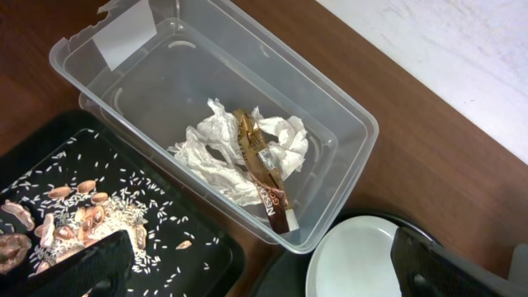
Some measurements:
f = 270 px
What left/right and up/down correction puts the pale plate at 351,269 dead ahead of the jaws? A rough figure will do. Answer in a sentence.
Translate 119 millimetres right and 238 millimetres down.

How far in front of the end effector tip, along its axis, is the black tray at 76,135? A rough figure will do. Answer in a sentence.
It's 230 millimetres.

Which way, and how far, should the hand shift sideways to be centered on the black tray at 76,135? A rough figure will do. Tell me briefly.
About 232 millimetres left, I think.

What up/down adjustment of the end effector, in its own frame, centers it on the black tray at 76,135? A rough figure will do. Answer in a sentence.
Move the gripper 57 millimetres down.

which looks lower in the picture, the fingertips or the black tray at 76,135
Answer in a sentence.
In the picture, the fingertips appear lower than the black tray at 76,135.

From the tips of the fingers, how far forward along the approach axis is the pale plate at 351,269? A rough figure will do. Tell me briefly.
Around 186 millimetres forward.

